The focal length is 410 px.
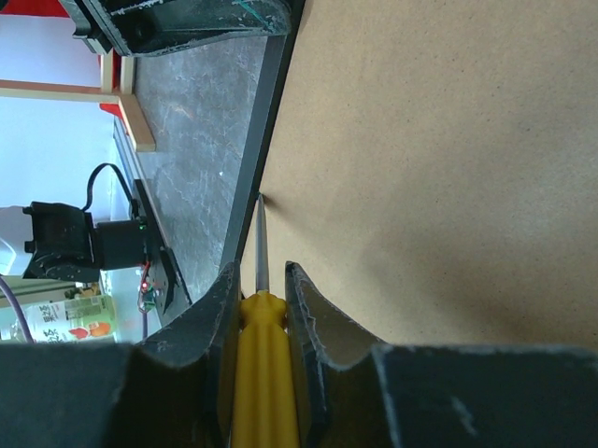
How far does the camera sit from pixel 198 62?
1.118 ft

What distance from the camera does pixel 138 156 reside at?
0.56m

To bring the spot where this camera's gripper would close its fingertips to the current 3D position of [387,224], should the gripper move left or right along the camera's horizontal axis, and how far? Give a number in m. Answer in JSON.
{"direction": "right", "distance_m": 0.043}

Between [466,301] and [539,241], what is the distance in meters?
0.03

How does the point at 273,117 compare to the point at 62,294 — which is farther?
the point at 62,294

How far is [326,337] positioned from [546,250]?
6.1cm

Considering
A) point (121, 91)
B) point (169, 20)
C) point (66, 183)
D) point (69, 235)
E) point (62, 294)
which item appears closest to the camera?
point (169, 20)

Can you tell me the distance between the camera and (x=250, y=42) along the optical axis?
0.847ft

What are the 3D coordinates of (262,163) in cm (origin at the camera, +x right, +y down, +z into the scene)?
(-2.0, -3.3, 21.9)

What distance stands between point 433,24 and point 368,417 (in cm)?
11.8

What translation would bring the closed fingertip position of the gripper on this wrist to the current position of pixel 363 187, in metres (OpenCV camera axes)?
(0.037, -0.031, 0.006)

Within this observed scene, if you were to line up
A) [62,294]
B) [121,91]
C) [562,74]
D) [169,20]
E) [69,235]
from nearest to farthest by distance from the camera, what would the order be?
[562,74] < [169,20] < [69,235] < [121,91] < [62,294]

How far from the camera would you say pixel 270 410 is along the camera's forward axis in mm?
88

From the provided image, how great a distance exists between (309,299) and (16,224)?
16.74 inches

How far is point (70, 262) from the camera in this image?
1.421 feet

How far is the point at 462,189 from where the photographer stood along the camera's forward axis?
4.72 inches

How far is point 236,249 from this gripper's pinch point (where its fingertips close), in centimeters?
12.6

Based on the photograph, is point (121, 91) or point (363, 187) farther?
point (121, 91)

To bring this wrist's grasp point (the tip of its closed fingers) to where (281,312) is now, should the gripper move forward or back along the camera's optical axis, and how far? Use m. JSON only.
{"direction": "back", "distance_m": 0.025}

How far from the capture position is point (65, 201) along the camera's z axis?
2.556 ft

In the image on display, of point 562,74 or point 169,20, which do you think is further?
point 169,20

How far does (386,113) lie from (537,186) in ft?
0.18

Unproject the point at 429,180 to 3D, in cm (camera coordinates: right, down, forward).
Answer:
(4.0, -1.4, 12.9)

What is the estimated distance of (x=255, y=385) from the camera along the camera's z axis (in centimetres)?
9.4

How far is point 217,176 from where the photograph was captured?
0.33 metres

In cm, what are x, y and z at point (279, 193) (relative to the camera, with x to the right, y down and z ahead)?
(-1.0, -1.6, 20.9)

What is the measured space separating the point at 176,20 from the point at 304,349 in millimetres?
172
